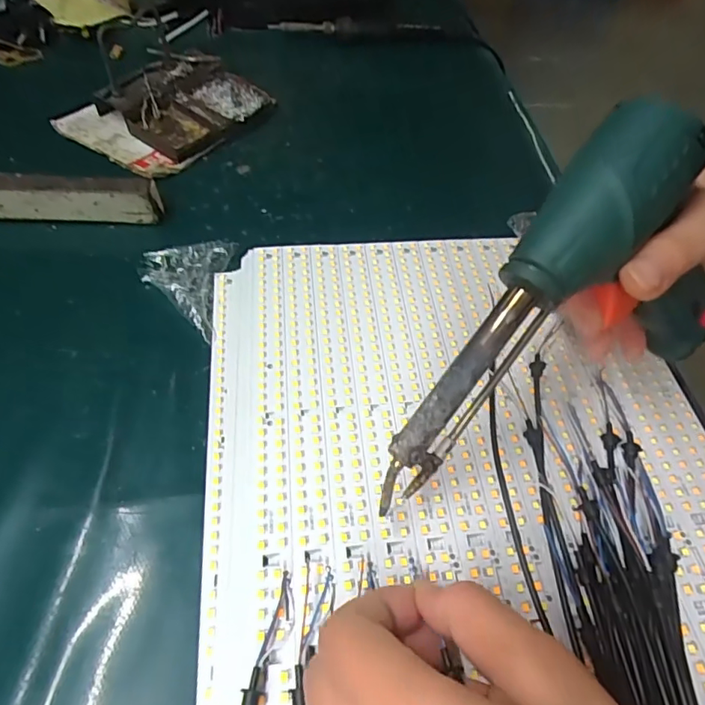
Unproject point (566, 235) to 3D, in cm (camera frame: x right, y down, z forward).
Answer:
(8.2, -4.5, 19.5)

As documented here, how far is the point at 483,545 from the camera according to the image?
226mm

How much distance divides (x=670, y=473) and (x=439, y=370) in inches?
4.87

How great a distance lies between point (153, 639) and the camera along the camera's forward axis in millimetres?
217

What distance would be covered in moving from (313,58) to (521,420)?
443 mm

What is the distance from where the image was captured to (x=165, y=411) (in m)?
0.280

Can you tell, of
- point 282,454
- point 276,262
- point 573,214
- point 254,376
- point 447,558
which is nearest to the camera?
point 573,214

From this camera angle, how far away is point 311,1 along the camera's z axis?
1.703ft

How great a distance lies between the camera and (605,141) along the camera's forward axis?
0.203m

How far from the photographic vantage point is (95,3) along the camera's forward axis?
21.24 inches

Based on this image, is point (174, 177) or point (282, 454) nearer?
point (282, 454)

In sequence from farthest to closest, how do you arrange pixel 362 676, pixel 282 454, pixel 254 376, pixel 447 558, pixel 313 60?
pixel 313 60 → pixel 254 376 → pixel 282 454 → pixel 447 558 → pixel 362 676

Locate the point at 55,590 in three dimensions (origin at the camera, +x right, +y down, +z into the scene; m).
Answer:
(-0.132, 0.106, 0.227)

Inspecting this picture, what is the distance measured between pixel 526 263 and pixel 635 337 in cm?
9.2

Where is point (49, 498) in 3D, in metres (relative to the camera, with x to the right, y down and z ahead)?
(-0.149, 0.072, 0.250)

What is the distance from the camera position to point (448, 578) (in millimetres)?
217

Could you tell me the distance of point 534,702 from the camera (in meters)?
0.137

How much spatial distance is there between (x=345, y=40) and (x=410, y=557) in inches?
20.78

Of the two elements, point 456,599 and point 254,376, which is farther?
point 254,376

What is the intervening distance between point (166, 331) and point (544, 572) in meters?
0.243

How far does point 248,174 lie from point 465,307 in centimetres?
21.6

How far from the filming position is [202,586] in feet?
0.761

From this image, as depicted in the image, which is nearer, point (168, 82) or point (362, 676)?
point (362, 676)
